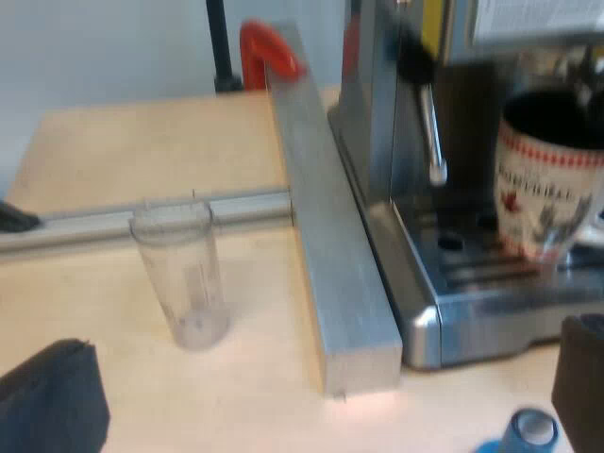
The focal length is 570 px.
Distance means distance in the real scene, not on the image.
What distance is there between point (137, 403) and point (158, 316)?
0.247 ft

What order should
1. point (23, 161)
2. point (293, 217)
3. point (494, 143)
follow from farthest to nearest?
point (23, 161) → point (293, 217) → point (494, 143)

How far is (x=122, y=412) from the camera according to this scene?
379 millimetres

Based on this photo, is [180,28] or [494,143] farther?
[180,28]

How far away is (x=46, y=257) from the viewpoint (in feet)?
1.617

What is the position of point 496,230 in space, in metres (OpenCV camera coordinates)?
(0.138, -0.007, 0.423)

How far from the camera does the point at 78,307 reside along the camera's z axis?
45.0 cm

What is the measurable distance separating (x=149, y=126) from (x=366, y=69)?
0.335m

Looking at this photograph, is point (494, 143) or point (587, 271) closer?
point (587, 271)

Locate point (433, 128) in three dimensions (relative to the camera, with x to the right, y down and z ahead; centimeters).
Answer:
(8.7, -7.9, 40.5)

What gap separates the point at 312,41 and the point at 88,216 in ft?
2.491

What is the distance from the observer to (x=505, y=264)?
0.395 m

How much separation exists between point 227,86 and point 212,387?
0.542m

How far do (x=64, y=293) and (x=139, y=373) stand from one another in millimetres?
111

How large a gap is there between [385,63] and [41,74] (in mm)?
920

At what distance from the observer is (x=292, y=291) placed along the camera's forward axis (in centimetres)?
45.6

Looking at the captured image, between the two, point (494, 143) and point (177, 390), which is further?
point (494, 143)

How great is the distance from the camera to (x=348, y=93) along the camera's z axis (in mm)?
487

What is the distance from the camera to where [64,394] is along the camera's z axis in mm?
103

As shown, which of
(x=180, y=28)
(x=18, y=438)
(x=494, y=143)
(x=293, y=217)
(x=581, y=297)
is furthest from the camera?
(x=180, y=28)

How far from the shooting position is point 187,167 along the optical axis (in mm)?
594

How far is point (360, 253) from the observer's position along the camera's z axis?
414 millimetres

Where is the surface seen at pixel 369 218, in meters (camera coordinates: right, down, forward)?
(0.047, -0.017, 0.445)
